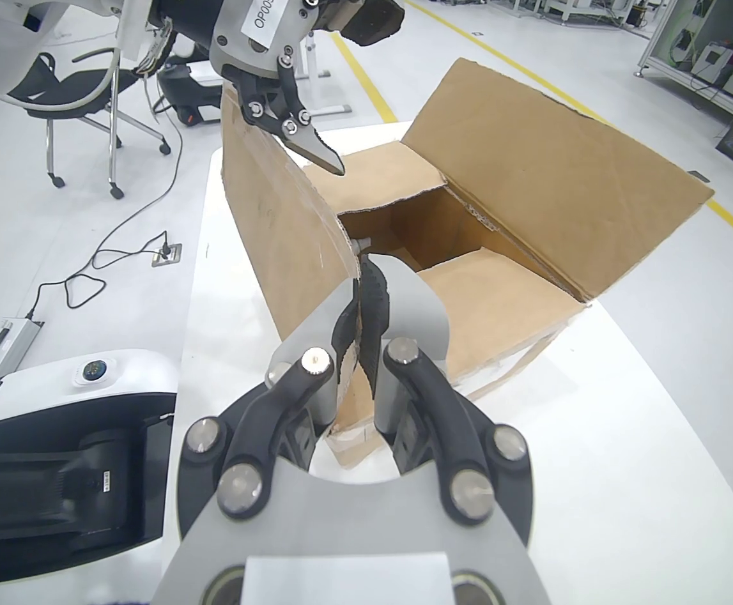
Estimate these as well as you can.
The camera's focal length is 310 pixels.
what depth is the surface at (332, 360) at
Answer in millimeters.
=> Roughly 87mm.
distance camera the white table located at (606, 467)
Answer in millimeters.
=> Roughly 327mm.
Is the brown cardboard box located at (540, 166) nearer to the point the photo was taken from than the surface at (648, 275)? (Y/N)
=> Y.
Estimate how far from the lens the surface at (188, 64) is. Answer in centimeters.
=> Roughly 172.9cm.
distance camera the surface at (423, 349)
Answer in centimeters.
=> Roughly 9.3cm.
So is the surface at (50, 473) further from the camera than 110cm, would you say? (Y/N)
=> N.
